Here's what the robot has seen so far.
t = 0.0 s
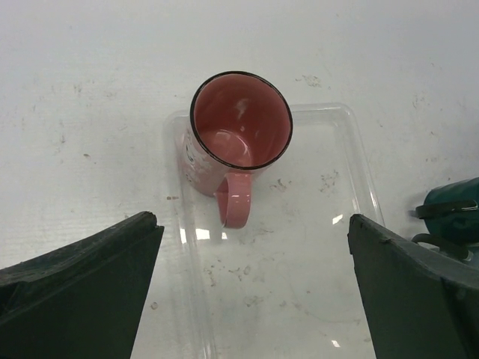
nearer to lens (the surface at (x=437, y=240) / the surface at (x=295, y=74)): The surface at (x=437, y=240)
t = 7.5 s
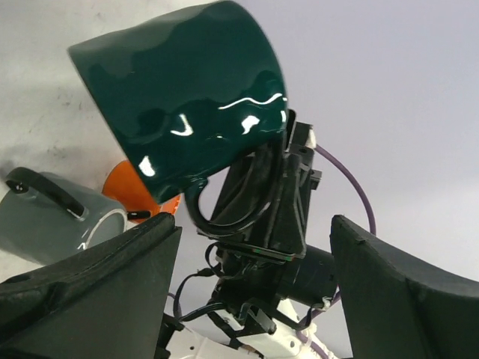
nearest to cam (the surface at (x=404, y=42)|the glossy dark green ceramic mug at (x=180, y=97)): The glossy dark green ceramic mug at (x=180, y=97)
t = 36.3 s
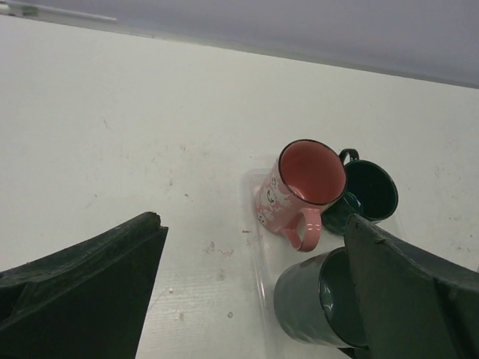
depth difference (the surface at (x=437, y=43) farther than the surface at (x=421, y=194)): 10.2 cm
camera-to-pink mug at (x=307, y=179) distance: 44.5 cm
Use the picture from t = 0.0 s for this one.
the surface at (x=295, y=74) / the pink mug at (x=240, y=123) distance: 14.0 cm
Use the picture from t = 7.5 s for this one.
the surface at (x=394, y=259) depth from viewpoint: 8.6 cm
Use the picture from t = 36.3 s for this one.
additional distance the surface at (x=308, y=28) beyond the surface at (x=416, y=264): 52.9 cm
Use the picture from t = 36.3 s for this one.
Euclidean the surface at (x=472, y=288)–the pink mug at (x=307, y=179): 38.7 cm
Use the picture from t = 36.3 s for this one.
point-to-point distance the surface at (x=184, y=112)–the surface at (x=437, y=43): 54.6 cm
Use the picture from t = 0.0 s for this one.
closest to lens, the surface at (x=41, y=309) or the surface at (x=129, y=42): The surface at (x=41, y=309)
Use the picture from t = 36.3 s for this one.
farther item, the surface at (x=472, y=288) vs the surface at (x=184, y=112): The surface at (x=184, y=112)
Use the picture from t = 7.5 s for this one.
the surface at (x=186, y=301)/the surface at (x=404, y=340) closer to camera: The surface at (x=404, y=340)
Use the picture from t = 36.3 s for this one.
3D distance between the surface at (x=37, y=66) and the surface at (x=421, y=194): 65.4 cm
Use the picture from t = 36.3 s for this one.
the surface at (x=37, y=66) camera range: 50.8 cm
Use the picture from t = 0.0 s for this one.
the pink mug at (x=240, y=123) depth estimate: 34.9 cm
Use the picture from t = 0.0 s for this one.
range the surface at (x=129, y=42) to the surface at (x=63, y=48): 7.0 cm
